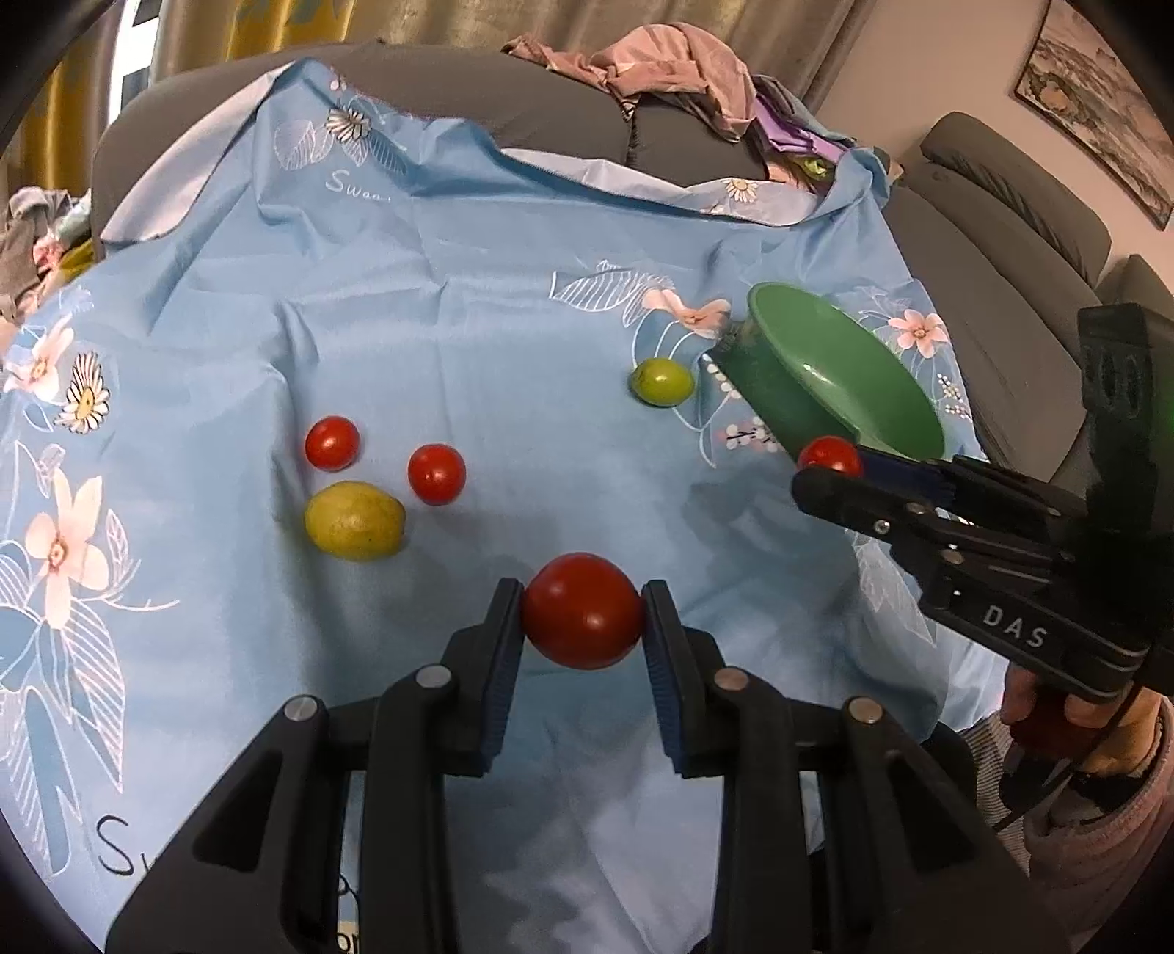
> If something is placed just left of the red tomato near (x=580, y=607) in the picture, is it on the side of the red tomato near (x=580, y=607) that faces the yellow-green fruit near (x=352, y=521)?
yes
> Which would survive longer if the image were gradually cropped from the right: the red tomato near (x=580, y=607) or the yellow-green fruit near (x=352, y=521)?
the yellow-green fruit
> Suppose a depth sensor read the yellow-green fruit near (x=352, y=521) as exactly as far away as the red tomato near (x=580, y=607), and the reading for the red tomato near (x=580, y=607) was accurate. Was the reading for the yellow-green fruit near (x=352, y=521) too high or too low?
too low
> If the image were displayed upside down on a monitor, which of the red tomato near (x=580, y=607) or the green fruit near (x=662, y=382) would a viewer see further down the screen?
the green fruit
